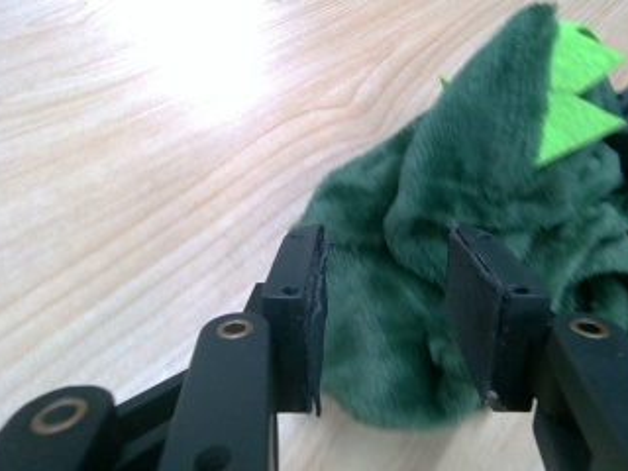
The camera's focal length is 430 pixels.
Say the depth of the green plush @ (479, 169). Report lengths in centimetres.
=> 13.2 centimetres from the camera.
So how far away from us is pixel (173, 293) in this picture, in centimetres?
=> The camera is 17.9 centimetres from pixel (173, 293).
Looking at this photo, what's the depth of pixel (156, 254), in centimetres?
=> 18.7 centimetres.
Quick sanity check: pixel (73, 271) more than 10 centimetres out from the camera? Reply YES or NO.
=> YES
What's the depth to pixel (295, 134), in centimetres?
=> Its depth is about 22.8 centimetres.
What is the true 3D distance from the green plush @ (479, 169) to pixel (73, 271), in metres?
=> My estimate is 0.162 metres.
